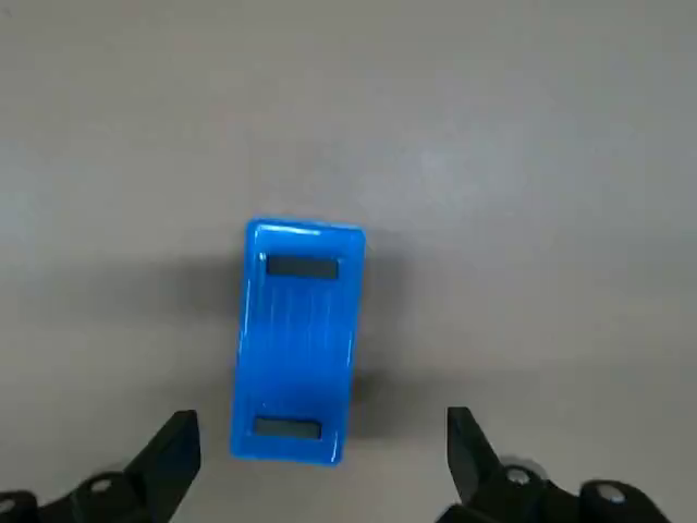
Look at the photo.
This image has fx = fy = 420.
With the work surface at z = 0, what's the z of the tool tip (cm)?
6.3 cm

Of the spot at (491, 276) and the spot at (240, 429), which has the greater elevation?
The spot at (240, 429)

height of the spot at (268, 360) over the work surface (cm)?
3.5 cm

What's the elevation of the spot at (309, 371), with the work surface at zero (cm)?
3.4 cm

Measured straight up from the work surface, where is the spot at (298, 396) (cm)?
3.4 cm

